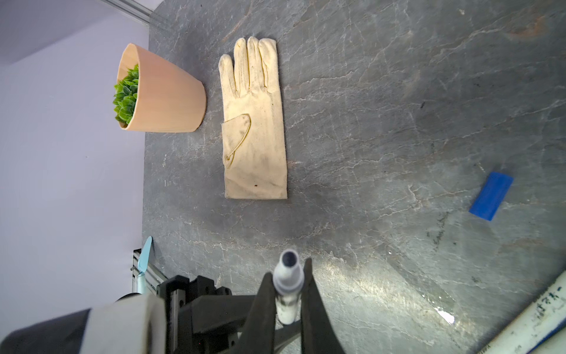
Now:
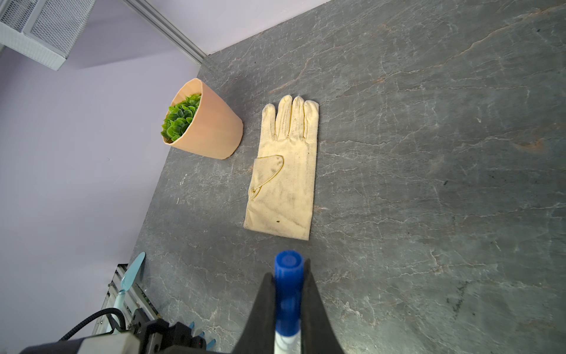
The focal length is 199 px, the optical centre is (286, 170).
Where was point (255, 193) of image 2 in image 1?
[229, 160]
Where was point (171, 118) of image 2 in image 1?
[118, 98]
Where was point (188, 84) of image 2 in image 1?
[126, 53]
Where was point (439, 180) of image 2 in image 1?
[416, 103]
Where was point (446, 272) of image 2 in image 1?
[426, 205]
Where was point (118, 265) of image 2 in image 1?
[134, 251]
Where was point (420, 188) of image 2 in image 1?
[395, 117]
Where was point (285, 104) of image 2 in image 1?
[239, 51]
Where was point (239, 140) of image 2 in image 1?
[204, 106]
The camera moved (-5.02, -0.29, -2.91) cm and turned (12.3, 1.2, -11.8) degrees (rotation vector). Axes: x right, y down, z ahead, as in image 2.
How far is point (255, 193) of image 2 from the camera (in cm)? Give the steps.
Match in image 1: (229, 160)
Lens distortion: small
Without the rotation = (229, 160) rotated by (-12.3, -1.2, 11.8) degrees = (223, 191)
Parallax in x = 223 − 255 = -32 px
Pixels from centre = 223 − 286 = -63 px
Depth = (focal length × move right − pixels from centre × move ahead) ÷ parallax = (199 × (-5.02) − (-63) × (-2.91)) ÷ (-32) = (-998.98 − 183.33) ÷ (-32) = -1182.31 ÷ (-32) = 36.9 cm
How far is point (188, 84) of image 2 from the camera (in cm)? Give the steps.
Match in image 1: (126, 53)
Lens distortion: small, but non-square pixels can throw off triangulation
Estimated depth ≈ 41.5 cm
